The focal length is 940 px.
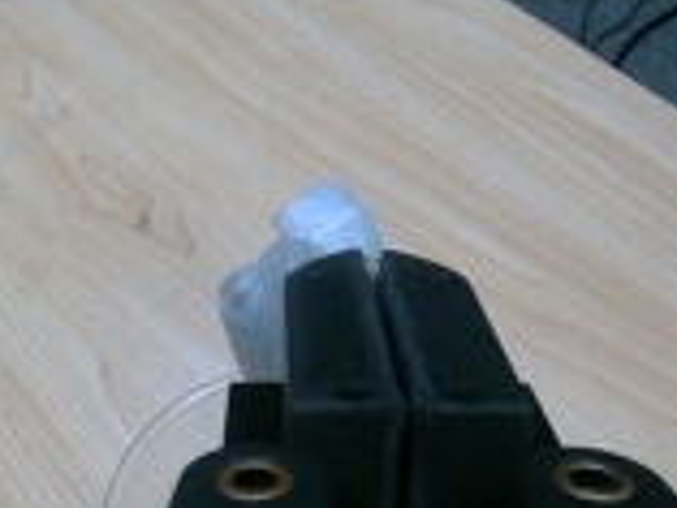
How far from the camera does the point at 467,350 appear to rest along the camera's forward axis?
0.290ft

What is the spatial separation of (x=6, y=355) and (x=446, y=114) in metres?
0.192

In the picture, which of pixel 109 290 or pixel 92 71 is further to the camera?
pixel 92 71

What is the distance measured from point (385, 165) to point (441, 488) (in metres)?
0.281

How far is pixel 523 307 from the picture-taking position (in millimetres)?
321

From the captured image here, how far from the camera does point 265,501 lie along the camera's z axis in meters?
0.068

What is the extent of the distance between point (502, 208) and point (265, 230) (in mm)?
88

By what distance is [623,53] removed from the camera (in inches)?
56.05

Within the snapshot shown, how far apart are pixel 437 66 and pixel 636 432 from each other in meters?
0.173

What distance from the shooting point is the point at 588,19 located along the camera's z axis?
1470 mm

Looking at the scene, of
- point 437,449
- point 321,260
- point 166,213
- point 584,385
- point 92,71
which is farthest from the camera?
point 92,71

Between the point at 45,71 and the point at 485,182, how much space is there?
0.579ft

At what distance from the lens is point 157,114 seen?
1.176 feet

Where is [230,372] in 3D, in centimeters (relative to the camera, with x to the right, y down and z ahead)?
(-3.4, 3.7, 29.1)

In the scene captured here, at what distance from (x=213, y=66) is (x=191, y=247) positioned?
9.3cm

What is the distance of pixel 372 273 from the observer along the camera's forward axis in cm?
12.0

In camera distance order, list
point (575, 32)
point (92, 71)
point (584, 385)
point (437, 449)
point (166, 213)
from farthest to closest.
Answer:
point (575, 32), point (92, 71), point (166, 213), point (584, 385), point (437, 449)

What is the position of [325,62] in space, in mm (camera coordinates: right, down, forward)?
(-6, -78, 387)

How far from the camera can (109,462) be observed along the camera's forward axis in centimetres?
26.8

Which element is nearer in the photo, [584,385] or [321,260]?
[321,260]

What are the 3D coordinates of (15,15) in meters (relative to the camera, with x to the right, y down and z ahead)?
(-0.135, -0.099, 0.384)

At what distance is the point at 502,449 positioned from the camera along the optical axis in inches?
3.10

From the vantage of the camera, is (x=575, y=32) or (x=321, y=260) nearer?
(x=321, y=260)
